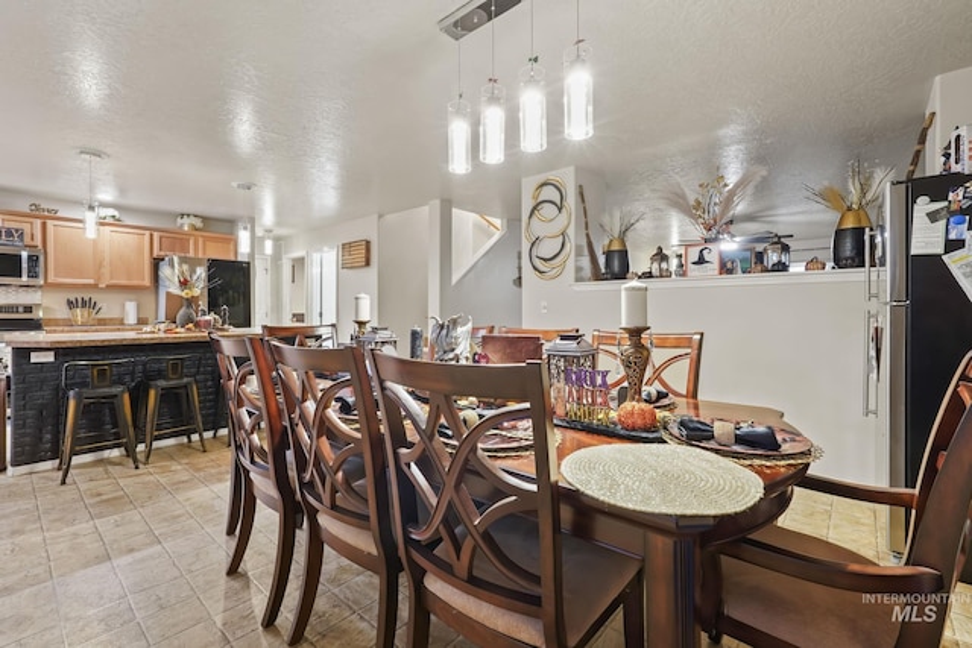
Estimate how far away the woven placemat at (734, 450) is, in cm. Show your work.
Endpoints: (667, 441), (811, 441)
Real size ~ 32.9 cm
Size in pixels = 811 - 667 = 144 px
Focal length ~ 450 px
Depth = focal length * real size / size in pixels = 450 * 32.9 / 144 = 102.8 cm
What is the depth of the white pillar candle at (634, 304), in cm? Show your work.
Endpoints: (633, 280), (634, 328)
Real size ~ 15.5 cm
Size in pixels = sqrt((634 - 633)**2 + (328 - 280)**2) = 48 px
Depth = focal length * real size / size in pixels = 450 * 15.5 / 48 = 145.3 cm
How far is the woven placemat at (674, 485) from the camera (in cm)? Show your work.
Endpoints: (560, 467), (764, 490)
Real size ~ 40.4 cm
Size in pixels = sqrt((764 - 560)**2 + (490 - 467)**2) = 205 px
Depth = focal length * real size / size in pixels = 450 * 40.4 / 205 = 88.7 cm
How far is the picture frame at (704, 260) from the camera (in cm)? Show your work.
Endpoints: (684, 259), (720, 259)
Real size ~ 27.9 cm
Size in pixels = 720 - 684 = 36 px
Depth = focal length * real size / size in pixels = 450 * 27.9 / 36 = 348.8 cm
